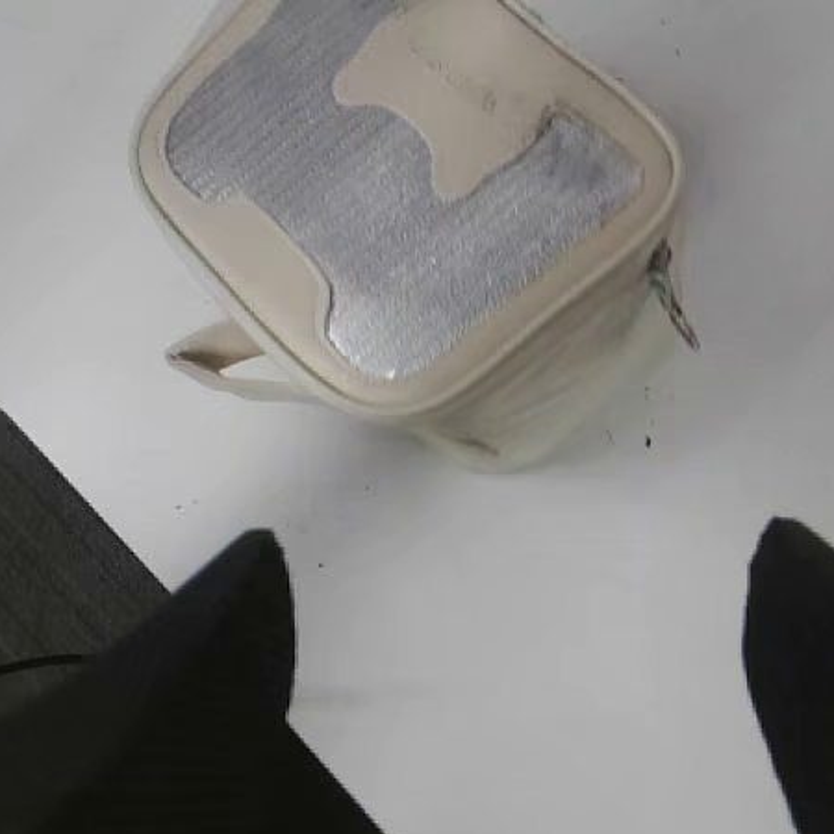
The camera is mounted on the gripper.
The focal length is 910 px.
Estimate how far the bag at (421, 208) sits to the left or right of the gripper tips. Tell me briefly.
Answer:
For the bag at (421, 208): 2.7 centimeters left.
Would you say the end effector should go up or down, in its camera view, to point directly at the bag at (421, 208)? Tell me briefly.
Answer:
Up in the wrist-cam view.
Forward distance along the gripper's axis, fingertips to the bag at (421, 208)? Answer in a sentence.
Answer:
It's 17.9 centimeters.
